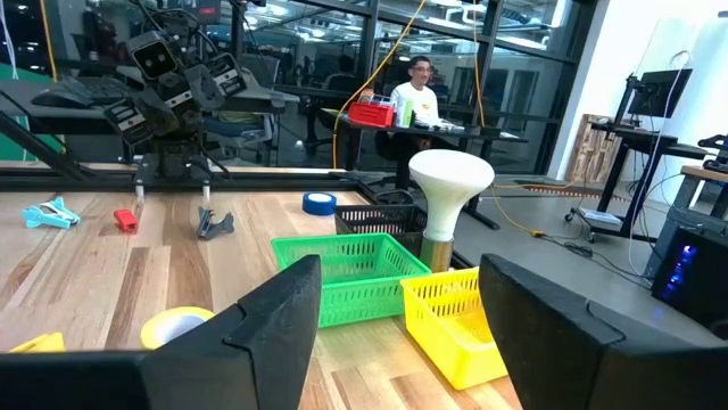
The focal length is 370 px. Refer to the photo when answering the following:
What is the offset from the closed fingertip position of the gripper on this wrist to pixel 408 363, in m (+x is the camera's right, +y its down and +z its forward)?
(0.024, 0.129, 0.236)

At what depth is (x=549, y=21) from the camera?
4421mm

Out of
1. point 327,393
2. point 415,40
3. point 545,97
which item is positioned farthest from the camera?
point 545,97

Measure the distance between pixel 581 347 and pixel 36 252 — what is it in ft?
1.846

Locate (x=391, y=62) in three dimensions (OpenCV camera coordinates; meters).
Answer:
(0.183, -1.350, 3.460)

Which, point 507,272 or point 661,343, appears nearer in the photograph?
point 661,343

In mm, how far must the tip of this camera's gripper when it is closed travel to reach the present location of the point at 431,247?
332

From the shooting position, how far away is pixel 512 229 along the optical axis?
341.1 centimetres

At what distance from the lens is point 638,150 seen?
10.423ft

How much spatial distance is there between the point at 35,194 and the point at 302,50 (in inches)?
124.74

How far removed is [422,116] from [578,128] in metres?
2.918

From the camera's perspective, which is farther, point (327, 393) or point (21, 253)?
point (21, 253)

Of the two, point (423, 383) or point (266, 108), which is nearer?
point (423, 383)

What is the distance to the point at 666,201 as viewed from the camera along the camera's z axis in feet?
10.392

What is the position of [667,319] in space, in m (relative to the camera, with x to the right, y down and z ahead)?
(1.828, 0.702, 2.270)

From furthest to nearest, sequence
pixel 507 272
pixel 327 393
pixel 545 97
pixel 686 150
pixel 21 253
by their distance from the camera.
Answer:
pixel 545 97 → pixel 686 150 → pixel 21 253 → pixel 327 393 → pixel 507 272

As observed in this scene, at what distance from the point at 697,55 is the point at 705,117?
2.066 feet

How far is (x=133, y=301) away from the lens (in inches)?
14.64

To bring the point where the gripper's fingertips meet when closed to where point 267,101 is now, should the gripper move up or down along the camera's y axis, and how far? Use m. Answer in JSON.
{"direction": "up", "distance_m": 0.177}

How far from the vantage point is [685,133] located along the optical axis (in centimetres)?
298.9

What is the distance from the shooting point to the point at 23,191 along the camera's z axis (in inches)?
22.77

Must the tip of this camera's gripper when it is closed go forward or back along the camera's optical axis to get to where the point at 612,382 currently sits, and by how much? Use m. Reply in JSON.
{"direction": "back", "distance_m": 0.053}

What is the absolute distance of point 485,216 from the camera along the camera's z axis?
3.455 meters

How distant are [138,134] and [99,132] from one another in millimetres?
637

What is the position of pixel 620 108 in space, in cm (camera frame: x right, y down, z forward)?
(220.0, -86.4, 324.9)

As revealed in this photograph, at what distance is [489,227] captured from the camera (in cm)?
337.0

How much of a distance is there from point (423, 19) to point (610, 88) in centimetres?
237.8
